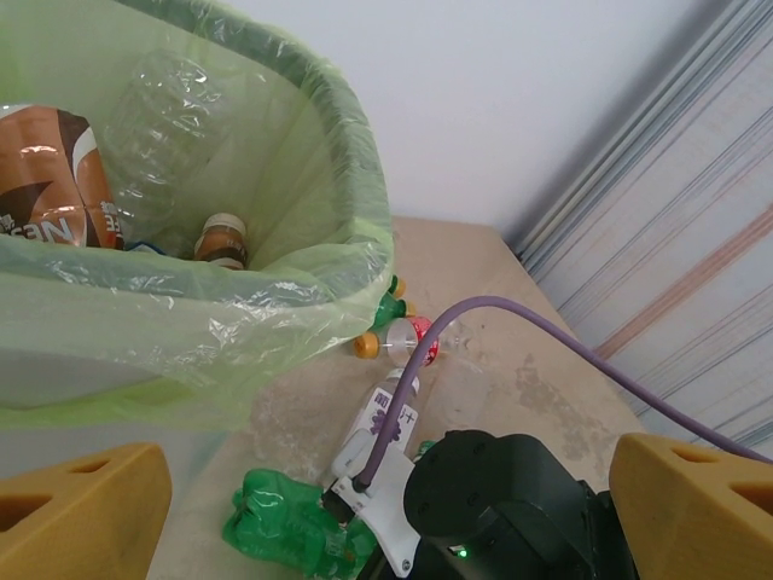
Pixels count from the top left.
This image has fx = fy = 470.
[request] Swiping the brown label at (x=52, y=155) toward the gripper: left or right, from the camera's view?
[reply] right
[request] Gripper's leading side when heading for the brown label at (x=52, y=155), camera view: right or left?
[reply] left
